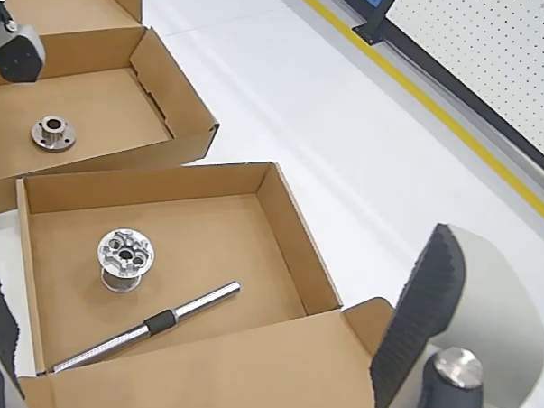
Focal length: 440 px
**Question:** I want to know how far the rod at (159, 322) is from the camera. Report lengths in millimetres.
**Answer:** 457 millimetres

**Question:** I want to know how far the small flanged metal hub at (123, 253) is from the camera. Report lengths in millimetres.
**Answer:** 462 millimetres

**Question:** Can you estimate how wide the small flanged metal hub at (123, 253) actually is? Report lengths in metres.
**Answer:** 0.054 metres

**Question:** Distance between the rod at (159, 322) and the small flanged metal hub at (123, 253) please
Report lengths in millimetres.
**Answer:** 81 millimetres

